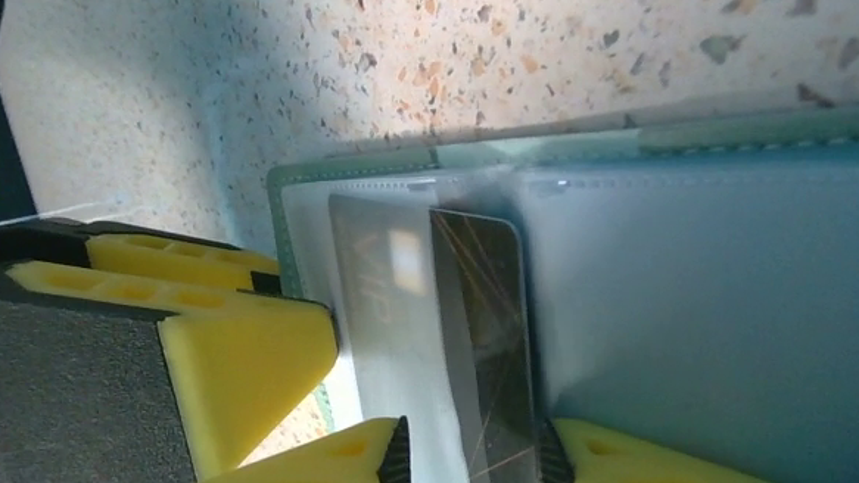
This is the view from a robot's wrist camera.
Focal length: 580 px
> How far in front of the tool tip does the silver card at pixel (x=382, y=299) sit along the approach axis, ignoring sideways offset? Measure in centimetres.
3.7
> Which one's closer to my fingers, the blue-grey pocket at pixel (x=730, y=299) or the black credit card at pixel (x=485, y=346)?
black credit card
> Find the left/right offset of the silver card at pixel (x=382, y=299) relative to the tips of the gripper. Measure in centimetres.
left 2.0
